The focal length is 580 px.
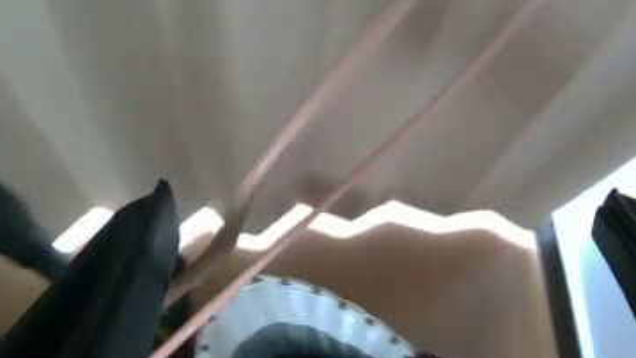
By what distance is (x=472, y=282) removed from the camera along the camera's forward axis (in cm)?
112.7

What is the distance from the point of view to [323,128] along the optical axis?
808 mm

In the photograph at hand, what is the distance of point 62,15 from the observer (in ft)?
1.81

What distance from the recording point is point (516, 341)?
1.09 meters

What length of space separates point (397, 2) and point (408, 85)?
0.16 meters

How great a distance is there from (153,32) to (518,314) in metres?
0.87

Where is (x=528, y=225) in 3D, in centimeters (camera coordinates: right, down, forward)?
(43.8, 9.7, 116.5)

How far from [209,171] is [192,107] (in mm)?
189

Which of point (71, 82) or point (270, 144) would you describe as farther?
point (270, 144)

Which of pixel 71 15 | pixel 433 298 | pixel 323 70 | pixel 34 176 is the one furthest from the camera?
pixel 433 298

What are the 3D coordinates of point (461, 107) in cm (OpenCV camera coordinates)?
(19.9, -9.8, 79.7)

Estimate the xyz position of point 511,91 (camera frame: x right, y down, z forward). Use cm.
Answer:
(26.0, -11.6, 77.1)

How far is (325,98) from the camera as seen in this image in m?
0.74

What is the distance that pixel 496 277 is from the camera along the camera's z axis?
113.7cm

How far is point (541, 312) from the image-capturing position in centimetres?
111.6

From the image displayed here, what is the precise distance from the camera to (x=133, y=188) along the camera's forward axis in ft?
3.01

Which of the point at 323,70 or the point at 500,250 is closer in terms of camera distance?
the point at 323,70

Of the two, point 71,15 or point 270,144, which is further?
point 270,144

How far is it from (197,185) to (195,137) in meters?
0.16

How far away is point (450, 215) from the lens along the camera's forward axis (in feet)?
3.81

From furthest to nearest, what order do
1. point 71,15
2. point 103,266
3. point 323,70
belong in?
1. point 323,70
2. point 71,15
3. point 103,266

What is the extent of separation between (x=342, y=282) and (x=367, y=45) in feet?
1.84

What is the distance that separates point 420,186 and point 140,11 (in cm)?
60.9
